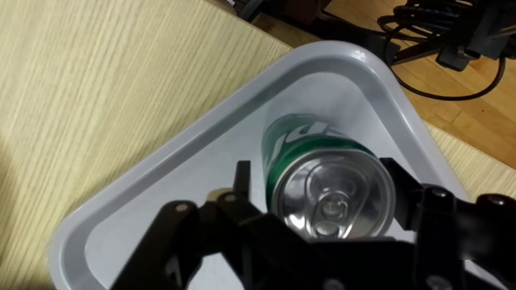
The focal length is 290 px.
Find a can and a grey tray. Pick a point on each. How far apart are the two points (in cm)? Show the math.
Can: pixel (330, 195), depth ≈ 13.0 cm
Grey tray: pixel (330, 81), depth ≈ 21.9 cm
Gap across the image ≈ 7.2 cm
Depth gap = 21.9 - 13.0 = 8.9 cm
Total distance = sqrt(gap across the image^2 + depth gap^2) = sqrt(7.2^2 + 8.9^2) = 11.4 cm
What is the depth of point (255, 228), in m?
0.09
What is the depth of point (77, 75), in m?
0.22
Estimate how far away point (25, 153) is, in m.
0.23
